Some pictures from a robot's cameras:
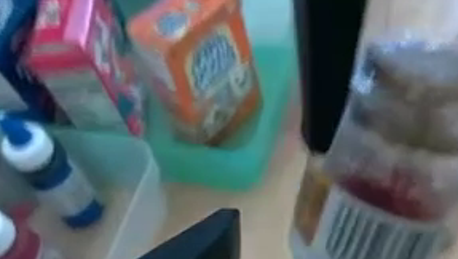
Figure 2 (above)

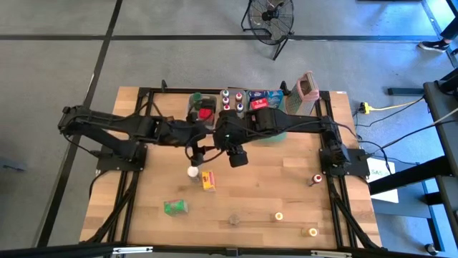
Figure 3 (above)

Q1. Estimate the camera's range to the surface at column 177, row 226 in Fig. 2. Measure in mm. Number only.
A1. 408

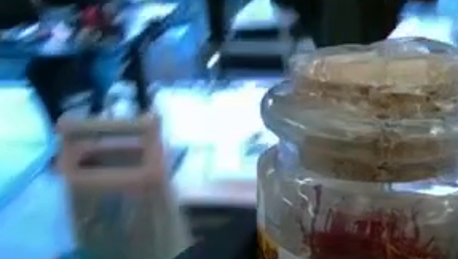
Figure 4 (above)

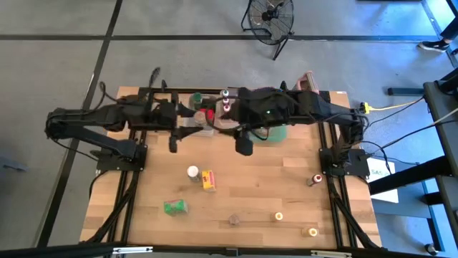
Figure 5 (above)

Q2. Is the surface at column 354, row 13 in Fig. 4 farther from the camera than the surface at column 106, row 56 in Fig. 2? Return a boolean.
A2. false

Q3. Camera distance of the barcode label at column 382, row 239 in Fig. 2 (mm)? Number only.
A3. 109

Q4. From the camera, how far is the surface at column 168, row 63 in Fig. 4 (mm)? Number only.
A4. 2945

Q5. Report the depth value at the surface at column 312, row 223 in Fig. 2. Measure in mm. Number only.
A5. 121

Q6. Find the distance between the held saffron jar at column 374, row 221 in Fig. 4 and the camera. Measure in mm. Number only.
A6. 75

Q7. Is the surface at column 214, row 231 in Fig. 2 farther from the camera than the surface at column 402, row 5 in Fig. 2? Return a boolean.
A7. false

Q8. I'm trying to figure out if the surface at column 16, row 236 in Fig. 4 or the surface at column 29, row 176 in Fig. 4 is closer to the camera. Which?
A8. surface at column 16, row 236 in Fig. 4

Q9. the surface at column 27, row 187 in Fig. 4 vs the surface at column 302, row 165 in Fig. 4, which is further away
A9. surface at column 27, row 187 in Fig. 4

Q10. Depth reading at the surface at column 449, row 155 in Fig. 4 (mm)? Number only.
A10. 74

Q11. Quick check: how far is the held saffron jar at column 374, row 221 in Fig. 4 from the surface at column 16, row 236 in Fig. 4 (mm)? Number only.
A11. 2598

